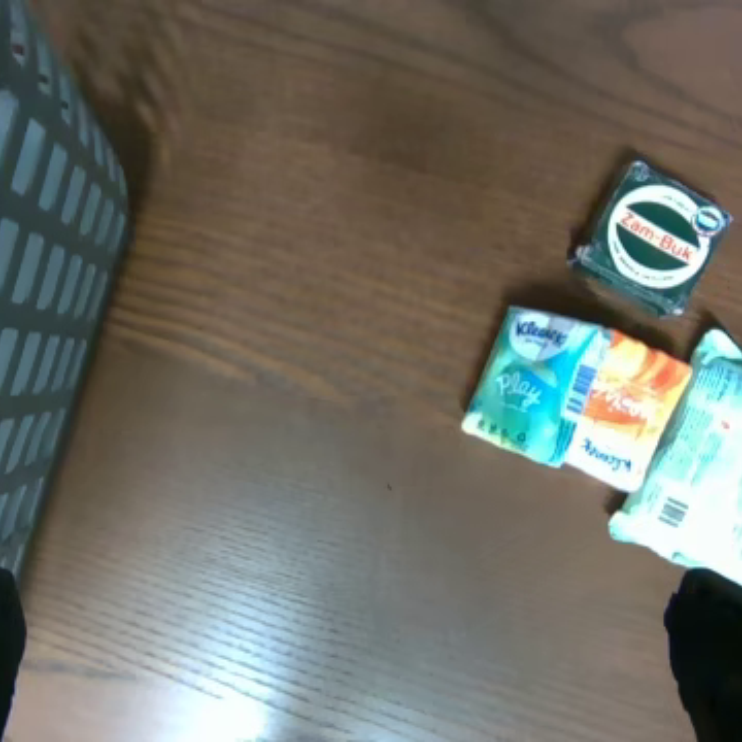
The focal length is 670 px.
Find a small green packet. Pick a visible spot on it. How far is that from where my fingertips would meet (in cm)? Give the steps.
Where the fingertips would meet: at (331, 608), depth ~ 9.5 cm
Small green packet: at (660, 225), depth ~ 35.8 cm
Ahead = object depth - fingertip depth = 35.8 - 9.5 = 26.3 cm
Right of the fingertips ~ 17.4 cm
Down from the fingertips ~ -11.2 cm
Distance = sqrt(ahead**2 + right**2 + down**2) = sqrt(26.3**2 + 17.4**2 + (-11.2)**2) = 33.5 cm
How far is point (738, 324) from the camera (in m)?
0.380
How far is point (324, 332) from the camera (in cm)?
38.4
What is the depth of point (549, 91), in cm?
38.7
